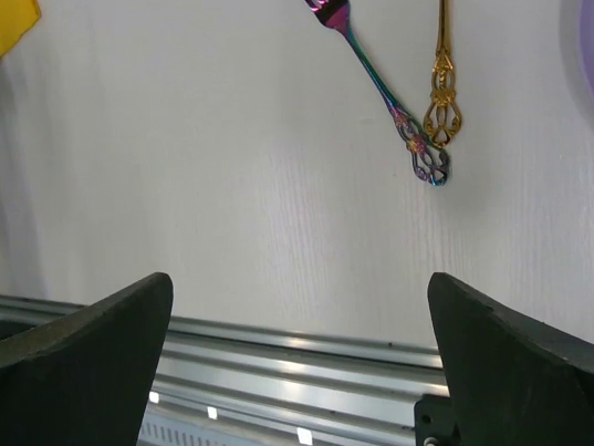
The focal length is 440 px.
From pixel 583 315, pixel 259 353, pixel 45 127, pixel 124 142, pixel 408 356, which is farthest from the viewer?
pixel 45 127

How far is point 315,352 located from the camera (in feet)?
1.23

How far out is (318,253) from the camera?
358 millimetres

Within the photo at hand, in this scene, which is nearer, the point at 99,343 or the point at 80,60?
the point at 99,343

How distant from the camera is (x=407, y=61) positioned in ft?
0.97

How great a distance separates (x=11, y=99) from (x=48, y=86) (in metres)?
0.08

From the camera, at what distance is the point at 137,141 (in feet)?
1.43

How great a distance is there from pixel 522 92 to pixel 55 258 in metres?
0.53

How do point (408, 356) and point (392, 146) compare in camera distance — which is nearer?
point (392, 146)

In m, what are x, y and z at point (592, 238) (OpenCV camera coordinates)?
(0.183, 0.010, 0.260)

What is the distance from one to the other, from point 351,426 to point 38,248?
441 millimetres

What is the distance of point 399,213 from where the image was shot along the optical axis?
31.8 cm

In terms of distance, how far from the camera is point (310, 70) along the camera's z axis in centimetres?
33.2

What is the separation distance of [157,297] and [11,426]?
0.214 feet

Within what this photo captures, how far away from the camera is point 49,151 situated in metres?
0.51

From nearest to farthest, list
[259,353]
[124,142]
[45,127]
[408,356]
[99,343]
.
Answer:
[99,343] < [408,356] < [259,353] < [124,142] < [45,127]

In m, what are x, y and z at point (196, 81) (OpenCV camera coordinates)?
(-0.090, -0.126, 0.387)

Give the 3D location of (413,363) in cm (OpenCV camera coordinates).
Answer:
(9.0, 10.9, 33.4)

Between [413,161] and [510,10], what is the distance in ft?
0.36

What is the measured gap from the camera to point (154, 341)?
13.1 cm

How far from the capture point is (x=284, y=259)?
1.229 feet

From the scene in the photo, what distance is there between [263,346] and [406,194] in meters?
0.20

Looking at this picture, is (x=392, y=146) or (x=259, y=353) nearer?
(x=392, y=146)
